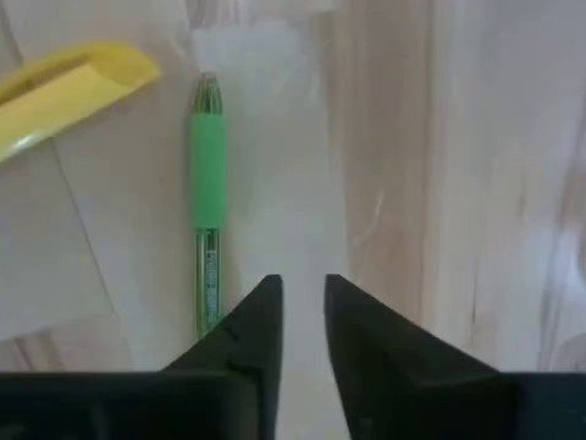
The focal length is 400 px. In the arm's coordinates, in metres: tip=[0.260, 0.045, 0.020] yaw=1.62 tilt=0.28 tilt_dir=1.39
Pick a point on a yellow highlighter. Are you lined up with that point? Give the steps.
Yellow highlighter: at (73, 83)
Where the gripper would land: (267, 232)
Error right in the image: about -0.055 m
Error up in the image: about 0.052 m
Image right, in the arm's axes = (cos(yaw), sin(yaw)) = (cos(1.62), sin(1.62)) = (-0.049, 0.999)
Image up, in the arm's axes = (-sin(yaw), cos(yaw)) = (-0.999, -0.049)
Move = error right * image right + error up * image up = -0.055 * (-0.049, 0.999) + 0.052 * (-0.999, -0.049) = (-0.049, -0.057) m
New position = tip + move = (0.260, 0.045) + (-0.049, -0.057) = (0.211, -0.012) m
Length of the move = sqrt((-0.049)^2 + (-0.057)^2) = 0.075 m
Lined up (within 0.02 m)? 0.075 >= 0.02, so no
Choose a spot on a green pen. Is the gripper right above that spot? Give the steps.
Green pen: at (206, 121)
Where the gripper would land: (267, 232)
Error right in the image: about -0.020 m
Error up in the image: about 0.040 m
Image right, in the arm's axes = (cos(yaw), sin(yaw)) = (cos(1.62), sin(1.62)) = (-0.049, 0.999)
Image up, in the arm's axes = (-sin(yaw), cos(yaw)) = (-0.999, -0.049)
Move = error right * image right + error up * image up = -0.020 * (-0.049, 0.999) + 0.040 * (-0.999, -0.049) = (-0.039, -0.022) m
New position = tip + move = (0.260, 0.045) + (-0.039, -0.022) = (0.221, 0.023) m
Length of the move = sqrt((-0.039)^2 + (-0.022)^2) = 0.045 m
Lined up (within 0.02 m)? 0.045 >= 0.02, so no
